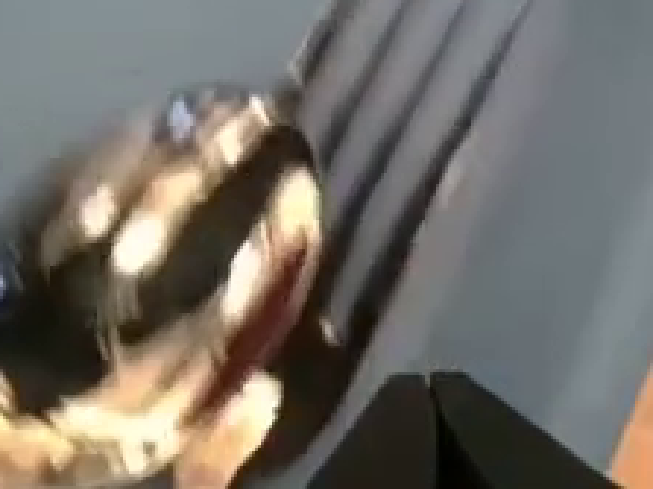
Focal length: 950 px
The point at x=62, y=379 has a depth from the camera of 10.2 cm.
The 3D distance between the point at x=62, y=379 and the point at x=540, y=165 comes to 6.1 cm.
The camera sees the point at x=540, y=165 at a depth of 11.6 cm.
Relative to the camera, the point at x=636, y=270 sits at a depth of 10.2 cm.
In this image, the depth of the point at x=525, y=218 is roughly 11.3 cm.
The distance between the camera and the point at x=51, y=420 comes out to 10.2 cm.
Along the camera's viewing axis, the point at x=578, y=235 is 10.7 cm out.
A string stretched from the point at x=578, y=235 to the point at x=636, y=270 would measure 0.8 cm.
